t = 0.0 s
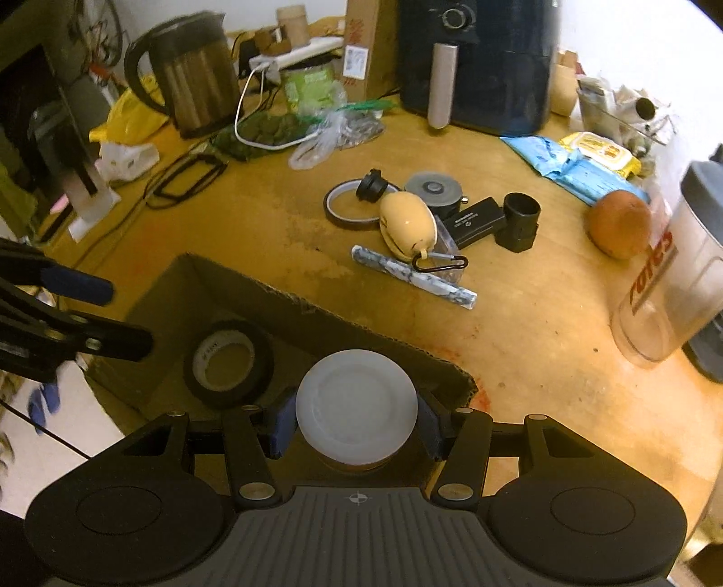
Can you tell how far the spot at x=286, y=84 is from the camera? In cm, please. Roughly 47.9 centimetres
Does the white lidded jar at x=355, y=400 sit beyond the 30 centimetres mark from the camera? No
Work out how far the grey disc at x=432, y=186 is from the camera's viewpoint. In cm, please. Roughly 31.8 centimetres
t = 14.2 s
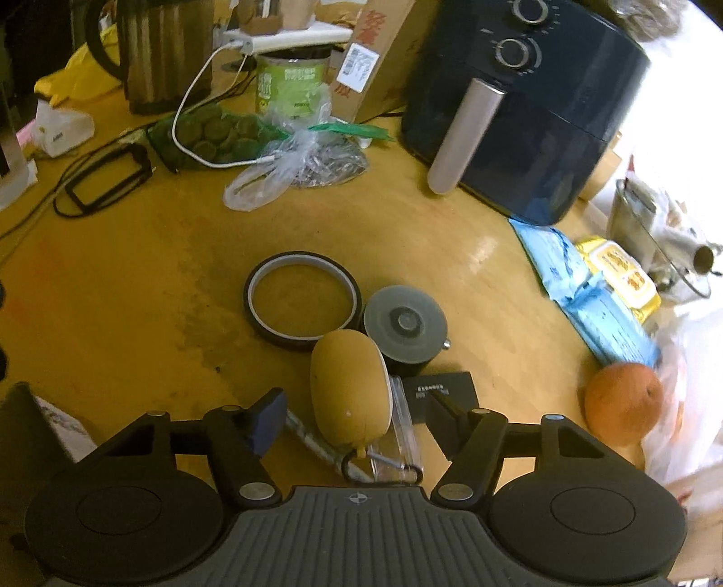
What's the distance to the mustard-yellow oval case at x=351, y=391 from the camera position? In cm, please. Roughly 17.5 centimetres
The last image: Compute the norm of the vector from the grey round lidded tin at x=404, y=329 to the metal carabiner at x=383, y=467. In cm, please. Roughly 8.8 centimetres
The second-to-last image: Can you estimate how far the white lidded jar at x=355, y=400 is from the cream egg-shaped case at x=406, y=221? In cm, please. Roughly 18.6 centimetres
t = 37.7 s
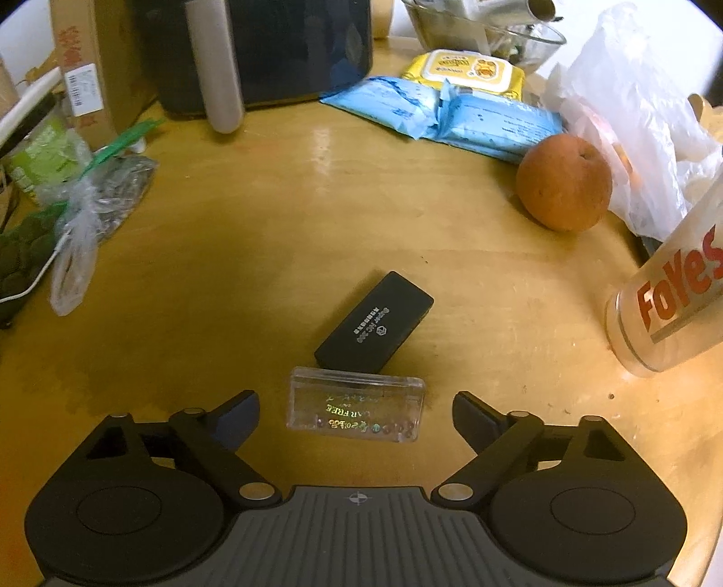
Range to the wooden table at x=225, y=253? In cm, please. Roughly 22.2 centimetres
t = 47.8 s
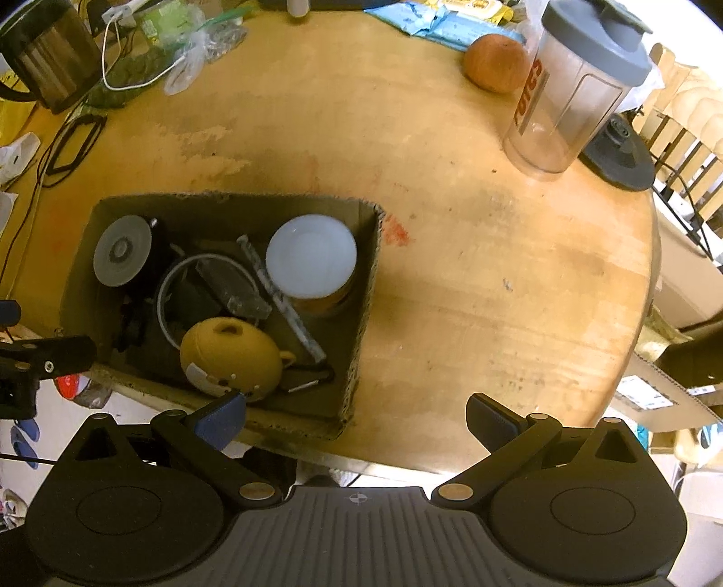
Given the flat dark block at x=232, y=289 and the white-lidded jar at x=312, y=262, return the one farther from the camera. The flat dark block
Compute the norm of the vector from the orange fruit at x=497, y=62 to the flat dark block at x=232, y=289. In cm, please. Roughly 35.4 centimetres
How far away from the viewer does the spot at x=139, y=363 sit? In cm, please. Roughly 23.4 centimetres
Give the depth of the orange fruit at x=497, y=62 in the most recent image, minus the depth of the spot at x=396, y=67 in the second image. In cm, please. -8.4 centimetres
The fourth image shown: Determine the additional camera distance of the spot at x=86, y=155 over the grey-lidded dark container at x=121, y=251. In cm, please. Roughly 11.3 centimetres
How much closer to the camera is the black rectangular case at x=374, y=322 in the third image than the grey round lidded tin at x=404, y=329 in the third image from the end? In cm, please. 3.5 centimetres
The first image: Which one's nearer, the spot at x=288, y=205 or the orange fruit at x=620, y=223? The orange fruit at x=620, y=223
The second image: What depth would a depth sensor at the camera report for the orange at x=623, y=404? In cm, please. Roughly 20.6 centimetres
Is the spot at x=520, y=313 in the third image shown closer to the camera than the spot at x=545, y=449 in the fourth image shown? No
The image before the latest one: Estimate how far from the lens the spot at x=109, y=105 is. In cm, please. Roughly 23.7 centimetres
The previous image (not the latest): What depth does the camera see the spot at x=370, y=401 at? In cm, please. Roughly 14.5 centimetres
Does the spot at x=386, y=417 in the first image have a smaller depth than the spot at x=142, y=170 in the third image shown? Yes
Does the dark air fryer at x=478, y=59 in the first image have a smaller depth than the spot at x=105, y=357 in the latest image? No
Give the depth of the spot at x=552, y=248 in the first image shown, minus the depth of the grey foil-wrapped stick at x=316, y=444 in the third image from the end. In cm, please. 12.3 centimetres
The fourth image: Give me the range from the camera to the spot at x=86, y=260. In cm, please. Roughly 20.3 centimetres
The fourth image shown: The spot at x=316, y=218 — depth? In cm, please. Roughly 20.1 centimetres
